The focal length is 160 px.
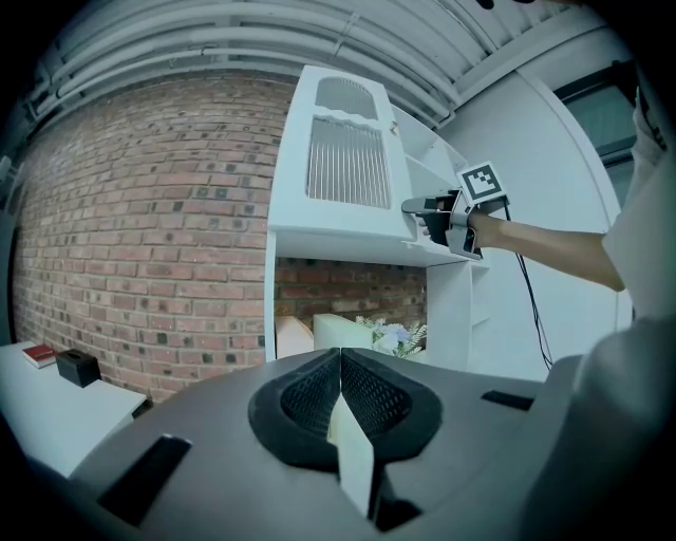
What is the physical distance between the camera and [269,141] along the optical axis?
559 millimetres

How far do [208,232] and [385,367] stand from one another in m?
0.63

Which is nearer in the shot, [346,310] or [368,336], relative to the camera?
[368,336]

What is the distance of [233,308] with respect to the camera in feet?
1.53

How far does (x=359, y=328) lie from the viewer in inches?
12.60

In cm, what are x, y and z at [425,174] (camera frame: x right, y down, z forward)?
(32.2, -36.0, 51.2)

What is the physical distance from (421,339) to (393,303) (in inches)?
10.79

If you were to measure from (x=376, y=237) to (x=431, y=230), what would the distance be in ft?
0.38

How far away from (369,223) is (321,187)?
0.392 feet

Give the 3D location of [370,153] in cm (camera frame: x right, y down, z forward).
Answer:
(7.7, -29.6, 35.1)

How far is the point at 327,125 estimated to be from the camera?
1.036 ft

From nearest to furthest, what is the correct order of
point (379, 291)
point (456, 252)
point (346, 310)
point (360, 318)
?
point (456, 252), point (360, 318), point (346, 310), point (379, 291)

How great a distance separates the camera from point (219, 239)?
0.46 m

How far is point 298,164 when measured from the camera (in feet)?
0.89

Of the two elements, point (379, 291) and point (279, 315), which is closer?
point (279, 315)

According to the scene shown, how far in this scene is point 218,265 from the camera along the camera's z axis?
0.46 metres

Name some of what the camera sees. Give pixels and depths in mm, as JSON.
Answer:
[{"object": "door", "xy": [342, 157], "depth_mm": 322}]

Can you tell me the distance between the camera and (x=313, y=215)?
27.4cm
